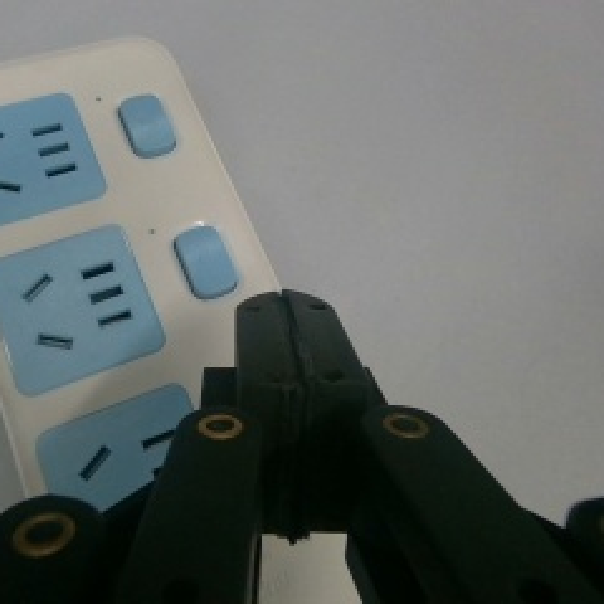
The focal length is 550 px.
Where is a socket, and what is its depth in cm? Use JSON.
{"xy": [79, 323], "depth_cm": 12.7}
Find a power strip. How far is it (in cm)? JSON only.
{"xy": [111, 257], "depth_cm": 13.3}
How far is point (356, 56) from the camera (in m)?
0.201
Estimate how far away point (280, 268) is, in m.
0.170
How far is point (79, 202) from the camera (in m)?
0.136
